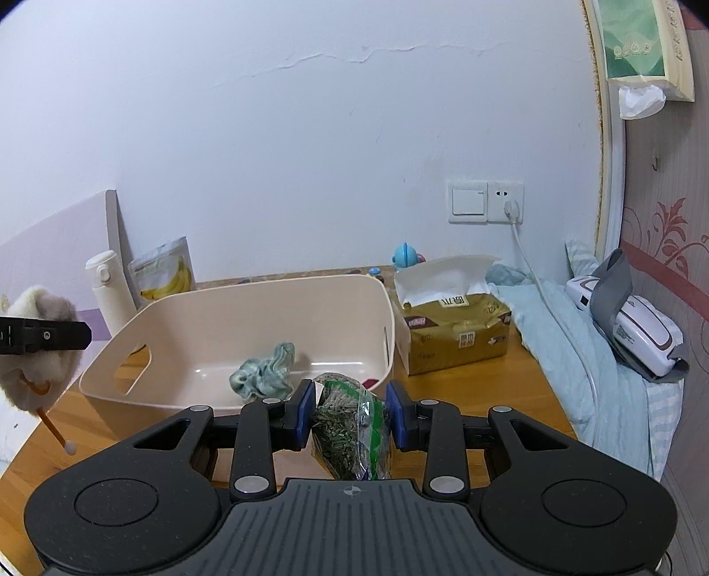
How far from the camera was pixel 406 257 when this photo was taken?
23.86 inches

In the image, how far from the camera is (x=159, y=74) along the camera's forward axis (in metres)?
0.510

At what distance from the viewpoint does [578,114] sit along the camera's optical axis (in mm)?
507

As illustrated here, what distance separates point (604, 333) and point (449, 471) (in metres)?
0.505

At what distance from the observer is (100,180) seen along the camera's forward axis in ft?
2.067

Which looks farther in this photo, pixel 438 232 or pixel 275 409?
pixel 438 232

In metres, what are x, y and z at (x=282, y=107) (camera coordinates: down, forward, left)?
(-0.411, 0.564, 0.138)

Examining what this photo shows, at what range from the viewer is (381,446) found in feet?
0.355

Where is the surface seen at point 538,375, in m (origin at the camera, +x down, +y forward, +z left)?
(0.077, 0.355, -0.228)

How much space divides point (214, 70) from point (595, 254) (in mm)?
981

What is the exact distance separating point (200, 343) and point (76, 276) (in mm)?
632

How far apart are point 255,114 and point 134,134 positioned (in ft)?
1.055

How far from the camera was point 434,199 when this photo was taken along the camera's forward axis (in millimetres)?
641

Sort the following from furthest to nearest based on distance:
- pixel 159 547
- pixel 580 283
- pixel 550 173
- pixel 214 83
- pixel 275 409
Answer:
pixel 550 173
pixel 214 83
pixel 580 283
pixel 275 409
pixel 159 547

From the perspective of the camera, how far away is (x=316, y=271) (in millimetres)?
728

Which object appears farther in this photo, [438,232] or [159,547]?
[438,232]

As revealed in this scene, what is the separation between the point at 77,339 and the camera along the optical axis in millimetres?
149

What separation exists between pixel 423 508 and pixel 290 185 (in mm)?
679

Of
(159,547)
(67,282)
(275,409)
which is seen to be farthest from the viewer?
(67,282)

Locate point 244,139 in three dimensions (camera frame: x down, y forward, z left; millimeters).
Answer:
(-359, 597, 222)

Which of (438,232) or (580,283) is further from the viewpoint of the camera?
(438,232)

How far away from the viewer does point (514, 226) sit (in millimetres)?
621

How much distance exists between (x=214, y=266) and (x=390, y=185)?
1.464ft
